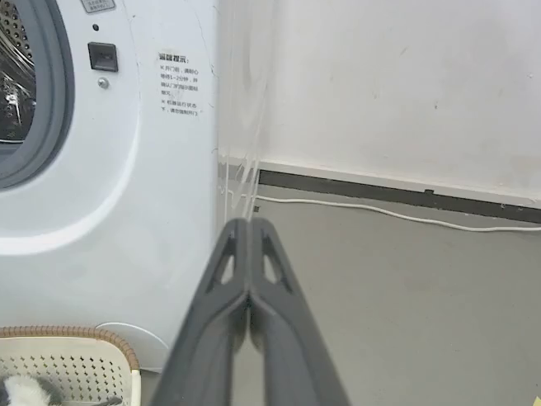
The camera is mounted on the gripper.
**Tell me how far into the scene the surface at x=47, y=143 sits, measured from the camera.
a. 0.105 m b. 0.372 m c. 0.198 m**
b

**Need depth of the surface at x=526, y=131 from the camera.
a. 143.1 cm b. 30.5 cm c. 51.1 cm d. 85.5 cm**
d

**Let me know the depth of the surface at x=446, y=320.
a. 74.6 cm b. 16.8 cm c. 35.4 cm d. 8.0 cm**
a

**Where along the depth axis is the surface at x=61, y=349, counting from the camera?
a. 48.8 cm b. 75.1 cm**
a

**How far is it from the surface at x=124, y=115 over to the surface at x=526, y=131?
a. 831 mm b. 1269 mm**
a

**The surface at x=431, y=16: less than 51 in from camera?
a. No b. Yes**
b

